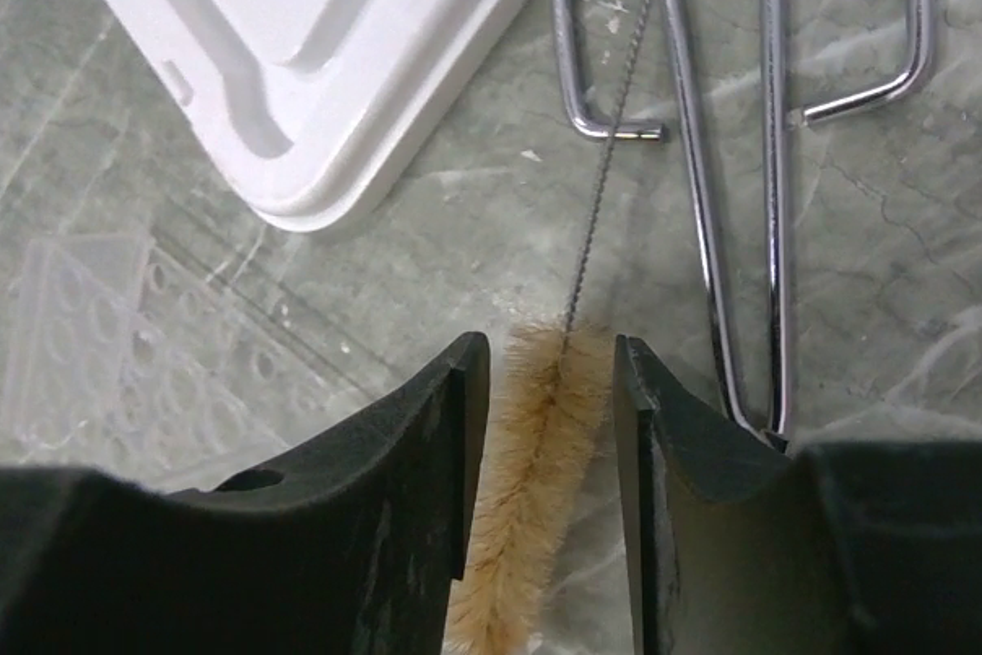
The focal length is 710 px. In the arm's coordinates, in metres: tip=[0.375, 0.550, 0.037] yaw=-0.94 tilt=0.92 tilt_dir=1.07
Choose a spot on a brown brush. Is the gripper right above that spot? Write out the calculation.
Brown brush: pixel (553, 395)
Going straight down, the gripper lands at: (589, 337)
Gap right in the picture ≈ -0.008 m
Gap up in the picture ≈ -0.014 m
Picture right, in the arm's axes = (cos(yaw), sin(yaw)) = (cos(-0.94), sin(-0.94)) = (0.590, -0.808)
Picture up, in the arm's axes = (-sin(yaw), cos(yaw)) = (0.808, 0.590)
Move = gap right × picture right + gap up × picture up = -0.008 × (0.590, -0.808) + (-0.014) × (0.808, 0.590) = (-0.016, -0.002) m
New position = tip + move = (0.375, 0.550) + (-0.016, -0.002) = (0.359, 0.548) m
Length of the move = √((-0.016)² + (-0.002)²) = 0.016 m
Lined up (within 0.02 m)? 0.016 < 0.02, so yes
